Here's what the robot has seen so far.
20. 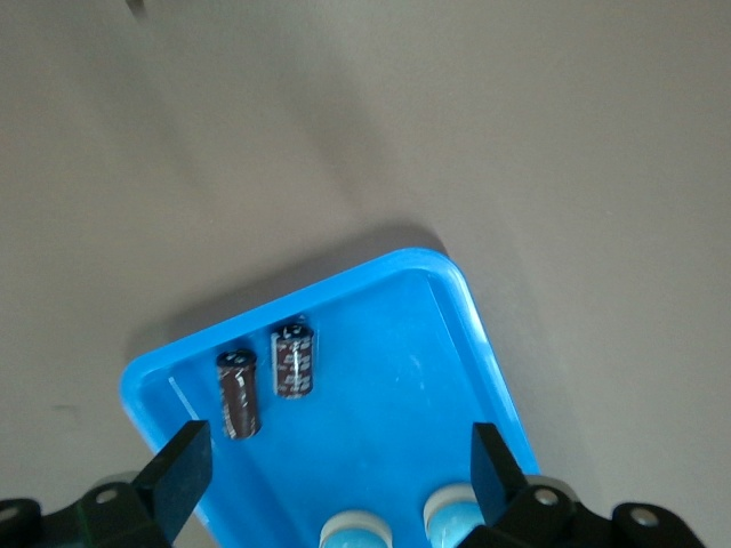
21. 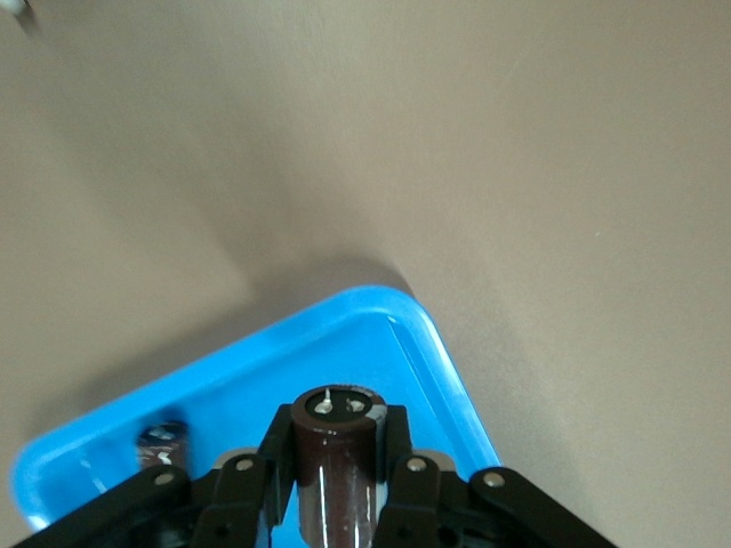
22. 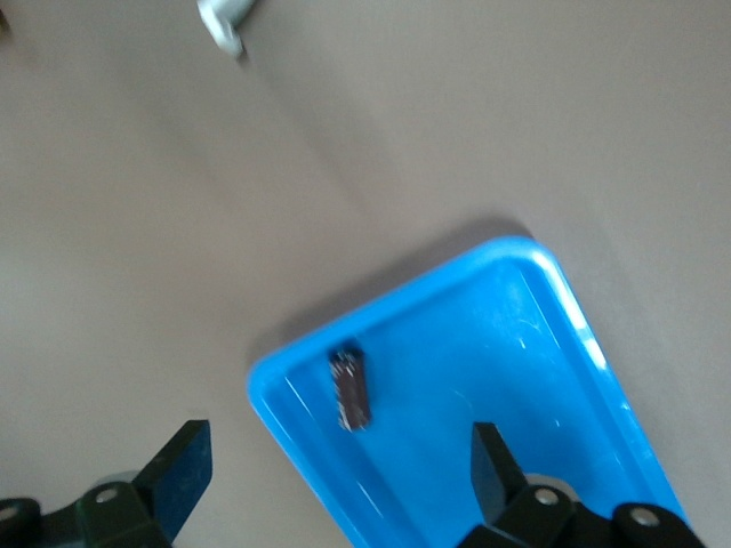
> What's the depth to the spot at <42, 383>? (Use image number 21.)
27.0 centimeters
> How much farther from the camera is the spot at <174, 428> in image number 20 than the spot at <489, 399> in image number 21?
6.6 centimeters
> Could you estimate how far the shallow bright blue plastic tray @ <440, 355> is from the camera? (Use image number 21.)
23.2 centimeters
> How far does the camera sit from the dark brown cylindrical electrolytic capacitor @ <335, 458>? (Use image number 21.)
12.9 centimeters
